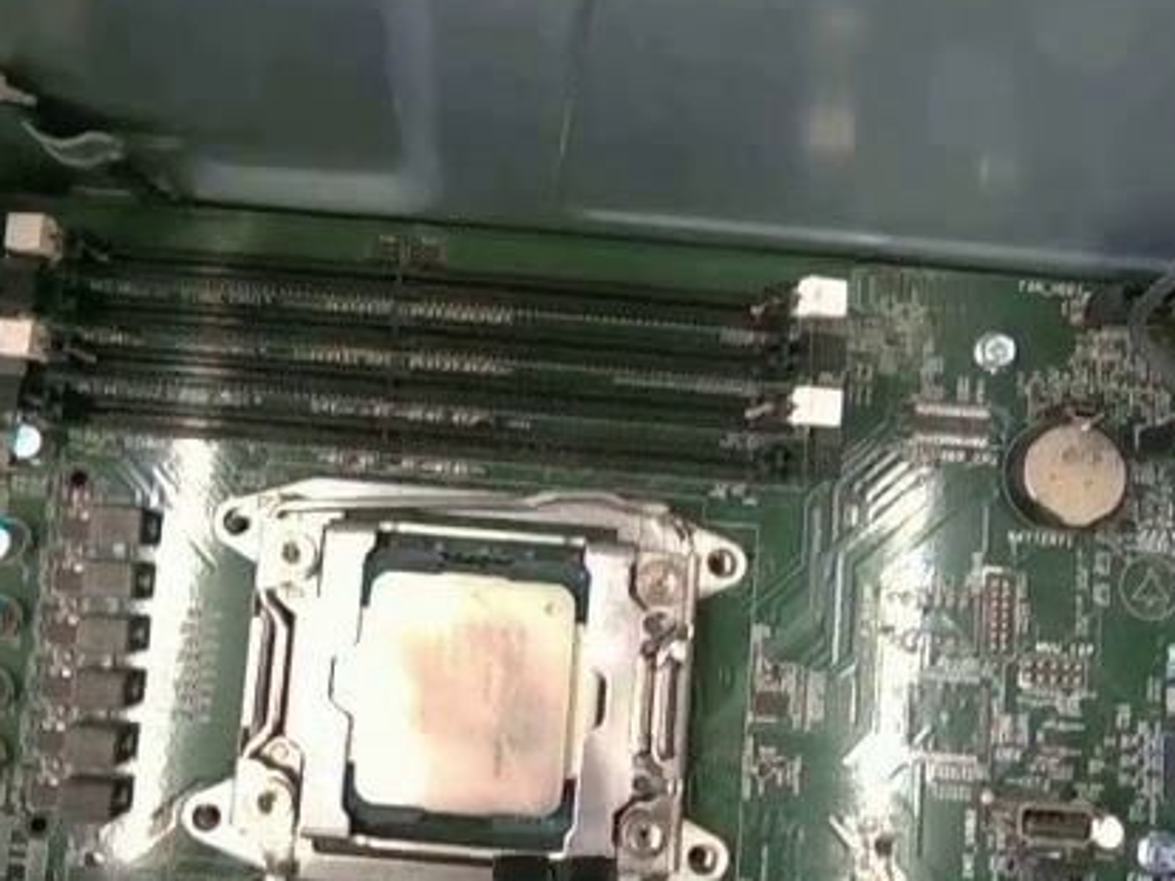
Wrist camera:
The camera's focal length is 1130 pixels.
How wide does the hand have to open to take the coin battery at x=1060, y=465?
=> I'd say 2.3 cm.
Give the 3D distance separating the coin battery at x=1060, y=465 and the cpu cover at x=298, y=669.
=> Looks like 15.0 cm.
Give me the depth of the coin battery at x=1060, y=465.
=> I'd say 21.4 cm.
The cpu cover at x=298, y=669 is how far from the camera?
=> Estimated at 21.0 cm.
